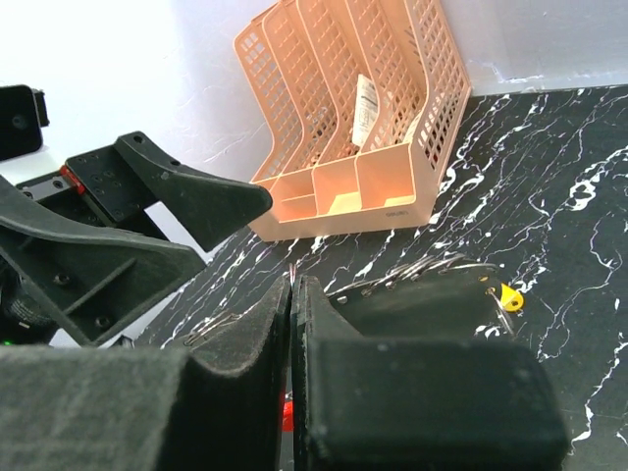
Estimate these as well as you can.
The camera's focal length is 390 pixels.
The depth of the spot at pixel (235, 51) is 27.0in.
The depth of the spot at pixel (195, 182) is 10.0in.
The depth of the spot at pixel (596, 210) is 14.7in.
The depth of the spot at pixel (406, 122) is 25.5in.
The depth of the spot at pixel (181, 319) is 27.5in.
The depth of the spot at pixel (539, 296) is 13.7in.
